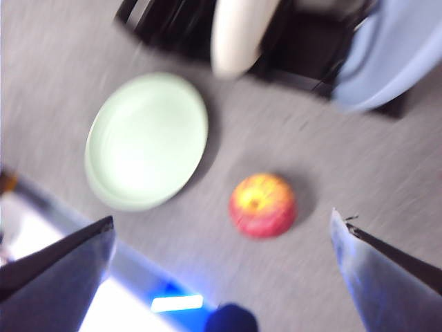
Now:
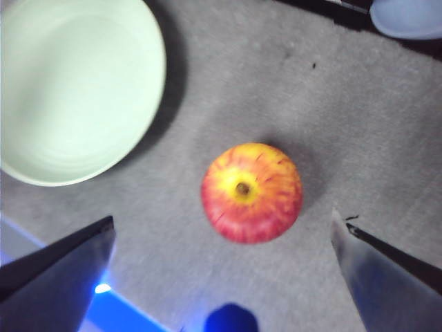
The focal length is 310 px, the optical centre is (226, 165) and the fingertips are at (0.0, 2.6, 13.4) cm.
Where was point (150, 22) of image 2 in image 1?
[198, 101]
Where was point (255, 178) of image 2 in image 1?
[262, 193]
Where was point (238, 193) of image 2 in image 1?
[252, 204]
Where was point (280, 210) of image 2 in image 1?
[278, 212]
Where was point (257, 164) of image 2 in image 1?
[263, 184]
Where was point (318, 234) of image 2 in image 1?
[313, 236]
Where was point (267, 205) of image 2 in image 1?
[270, 210]
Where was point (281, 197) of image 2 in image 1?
[279, 204]
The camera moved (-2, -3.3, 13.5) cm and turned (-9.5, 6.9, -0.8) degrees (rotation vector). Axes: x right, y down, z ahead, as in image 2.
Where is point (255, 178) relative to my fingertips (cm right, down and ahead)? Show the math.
Same point in image 1: (262, 193)
Lens distortion: small
Corrected for the turn = (262, 193) rotated by (9.5, -6.9, 0.8) degrees = (224, 142)
Disparity in y = 142 - 178 = -36 px
Pixels from centre = 142 - 165 = -23 px
Depth = (focal length * move down - pixels from centre * move ahead) / disparity = (310 * (-3.3) - (-23) * 13.5) / (-36) = (-1023 - (-310.5)) / (-36) = -712.5 / (-36) = 19.8 cm
Right of the camera = (x - centre x) * depth / focal length = (255 - 226) * 19.8 / 310 = 1.9 cm
Down from the camera = (y - centre y) * depth / focal length = (178 - 165) * 19.8 / 310 = 0.8 cm
From the fingertips = (right, down, depth) - fingertips = (1.9, 0.8, 19.8) - (0.0, 2.6, 13.4) = (1.9, -1.8, 6.4) cm
Would closing now pinch that exact spot? no
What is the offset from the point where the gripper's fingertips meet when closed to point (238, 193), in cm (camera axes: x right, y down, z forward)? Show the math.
Same point in image 1: (252, 204)
Lens distortion: small
Corrected for the turn = (252, 204) rotated by (9.5, -6.9, 0.8) degrees = (214, 152)
Disparity in y = 152 - 193 = -41 px
Pixels from centre = 152 - 165 = -13 px
Depth = (focal length * move down - pixels from centre * move ahead) / disparity = (310 * (-3.3) - (-13) * 13.5) / (-41) = (-1023 - (-175.5)) / (-41) = -847.5 / (-41) = 20.7 cm
Right of the camera = (x - centre x) * depth / focal length = (238 - 226) * 20.7 / 310 = 0.8 cm
Down from the camera = (y - centre y) * depth / focal length = (193 - 165) * 20.7 / 310 = 1.9 cm
From the fingertips = (right, down, depth) - fingertips = (0.8, 1.9, 20.7) - (0.0, 2.6, 13.4) = (0.8, -0.7, 7.3) cm
Would closing now pinch that exact spot? no
